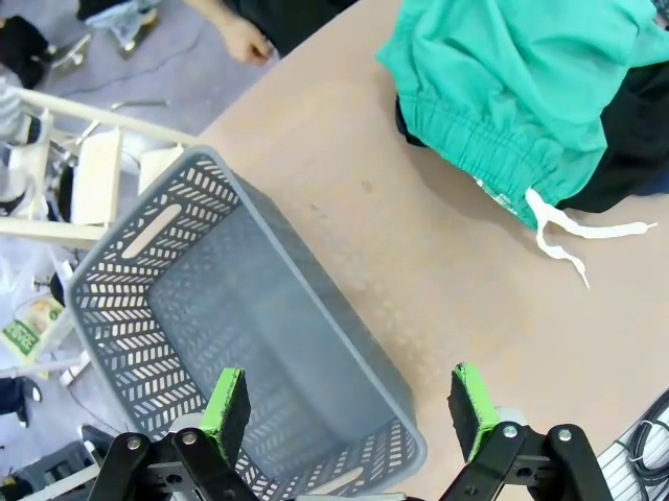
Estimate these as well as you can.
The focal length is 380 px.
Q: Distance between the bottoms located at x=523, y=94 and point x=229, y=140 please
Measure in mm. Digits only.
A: 318
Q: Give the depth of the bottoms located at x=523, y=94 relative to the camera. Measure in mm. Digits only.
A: 229
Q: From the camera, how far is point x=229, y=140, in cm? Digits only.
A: 41.6
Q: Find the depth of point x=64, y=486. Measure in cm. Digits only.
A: 117.8
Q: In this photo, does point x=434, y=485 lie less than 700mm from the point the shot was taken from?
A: Yes
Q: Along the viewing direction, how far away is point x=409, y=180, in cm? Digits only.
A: 37.0
